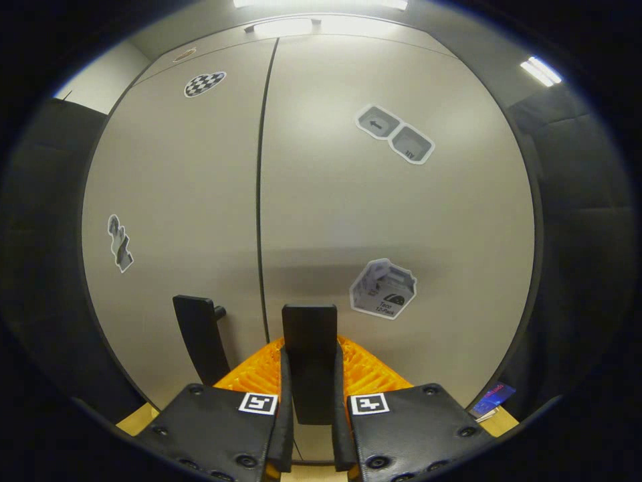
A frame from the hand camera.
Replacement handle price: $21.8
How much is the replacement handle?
The replacement handle costs $21.8.
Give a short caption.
A fisheye view from a gripper facing a pale cabinet with several stickers on its doors.
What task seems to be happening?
The gripper seems to be approaching the cabinet's handle, perhaps to open or close a door.
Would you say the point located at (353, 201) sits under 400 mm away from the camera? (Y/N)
Y.
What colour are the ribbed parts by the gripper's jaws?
The ribbed parts are orange.
